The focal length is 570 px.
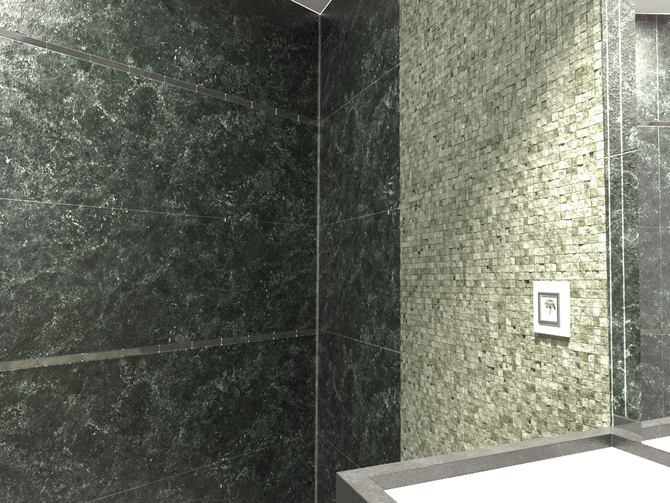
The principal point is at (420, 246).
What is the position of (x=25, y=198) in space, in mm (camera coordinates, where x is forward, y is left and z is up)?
(1979, 1369, 168)

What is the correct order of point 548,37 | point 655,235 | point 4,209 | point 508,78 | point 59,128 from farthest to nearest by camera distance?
point 59,128 > point 4,209 > point 508,78 > point 548,37 > point 655,235

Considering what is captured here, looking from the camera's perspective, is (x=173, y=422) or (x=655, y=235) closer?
(x=655, y=235)

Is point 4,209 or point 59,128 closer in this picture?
point 4,209

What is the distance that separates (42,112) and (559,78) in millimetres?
1800

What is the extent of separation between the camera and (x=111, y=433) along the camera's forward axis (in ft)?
7.20

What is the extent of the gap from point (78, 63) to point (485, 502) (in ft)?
6.94

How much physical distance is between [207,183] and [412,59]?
110cm

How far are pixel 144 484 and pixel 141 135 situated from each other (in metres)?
1.40

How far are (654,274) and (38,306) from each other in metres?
2.01

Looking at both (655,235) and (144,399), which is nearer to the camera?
(655,235)

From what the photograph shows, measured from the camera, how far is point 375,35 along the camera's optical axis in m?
2.44

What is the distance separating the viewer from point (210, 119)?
2.58 metres

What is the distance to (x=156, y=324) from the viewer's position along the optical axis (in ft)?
7.70

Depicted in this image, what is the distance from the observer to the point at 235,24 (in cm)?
270

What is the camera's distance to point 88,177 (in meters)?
2.15

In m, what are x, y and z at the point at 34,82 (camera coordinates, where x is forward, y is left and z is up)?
(2.01, 1.36, 0.58)

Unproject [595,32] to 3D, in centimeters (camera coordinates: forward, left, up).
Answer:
(129, -39, 48)

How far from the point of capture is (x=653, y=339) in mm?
1075

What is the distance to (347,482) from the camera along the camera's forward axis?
0.89 meters

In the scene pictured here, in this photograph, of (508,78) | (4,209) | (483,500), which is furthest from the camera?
(4,209)

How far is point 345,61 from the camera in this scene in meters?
2.78

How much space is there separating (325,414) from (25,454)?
1.31 meters
